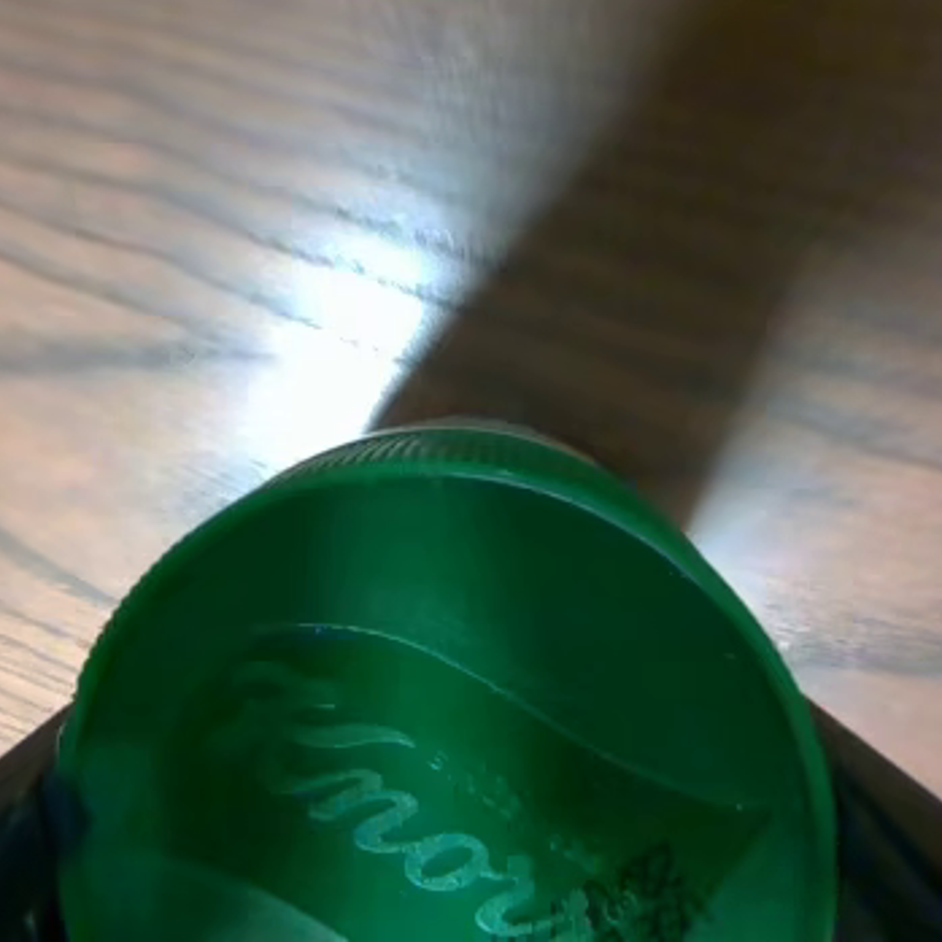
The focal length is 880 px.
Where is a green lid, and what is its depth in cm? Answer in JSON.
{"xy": [441, 722], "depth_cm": 7.0}
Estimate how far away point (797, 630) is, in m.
0.152
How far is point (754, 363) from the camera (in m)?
0.135
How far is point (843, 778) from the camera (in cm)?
6.9
